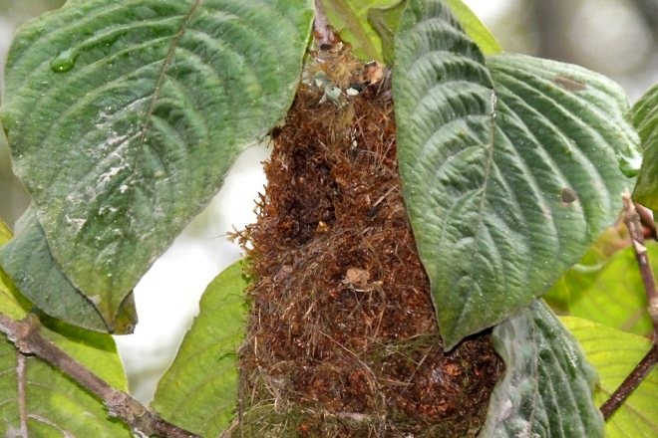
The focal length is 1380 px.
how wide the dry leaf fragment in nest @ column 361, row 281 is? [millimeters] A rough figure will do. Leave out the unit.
7

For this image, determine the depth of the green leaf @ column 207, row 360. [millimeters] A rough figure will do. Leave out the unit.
528

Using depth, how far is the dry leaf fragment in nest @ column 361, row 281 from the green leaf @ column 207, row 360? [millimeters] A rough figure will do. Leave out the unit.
110

